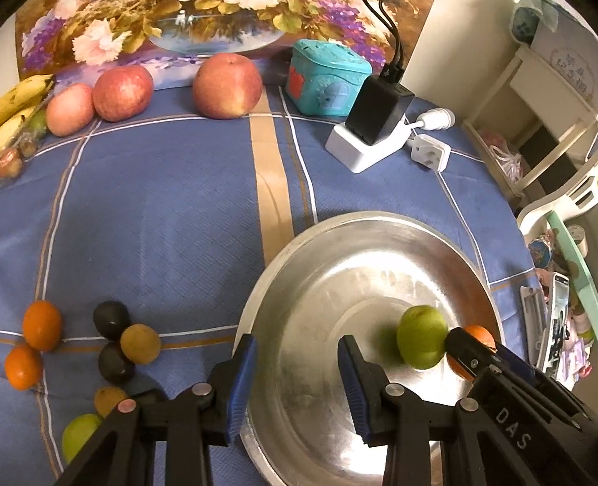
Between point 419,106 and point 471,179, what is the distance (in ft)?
0.61

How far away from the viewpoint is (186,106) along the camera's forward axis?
0.25 meters

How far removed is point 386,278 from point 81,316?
0.798 feet

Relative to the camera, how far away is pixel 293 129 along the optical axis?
0.26 m

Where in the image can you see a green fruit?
(80, 434)

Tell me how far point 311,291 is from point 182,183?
0.455 feet

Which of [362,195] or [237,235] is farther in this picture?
[362,195]

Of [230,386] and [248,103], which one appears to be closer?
[230,386]

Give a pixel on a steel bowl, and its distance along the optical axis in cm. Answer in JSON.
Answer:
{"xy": [291, 272], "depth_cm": 16.1}

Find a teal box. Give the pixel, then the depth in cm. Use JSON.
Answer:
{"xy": [328, 78], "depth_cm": 24.0}

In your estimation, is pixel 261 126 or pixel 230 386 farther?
pixel 261 126

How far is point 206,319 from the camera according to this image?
0.507 feet

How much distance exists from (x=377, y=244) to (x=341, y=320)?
2.67 inches

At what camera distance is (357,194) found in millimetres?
240

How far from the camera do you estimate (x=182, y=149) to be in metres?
0.22

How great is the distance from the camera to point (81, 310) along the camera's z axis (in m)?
0.13

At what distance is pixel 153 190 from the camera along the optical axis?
189mm

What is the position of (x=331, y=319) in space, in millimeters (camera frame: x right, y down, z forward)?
(23, 55, 176)

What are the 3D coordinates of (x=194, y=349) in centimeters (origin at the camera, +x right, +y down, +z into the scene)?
(-6.7, 6.7, 14.4)

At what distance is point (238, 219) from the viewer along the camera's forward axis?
0.19m

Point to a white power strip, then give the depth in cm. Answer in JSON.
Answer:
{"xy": [359, 154], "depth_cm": 23.9}
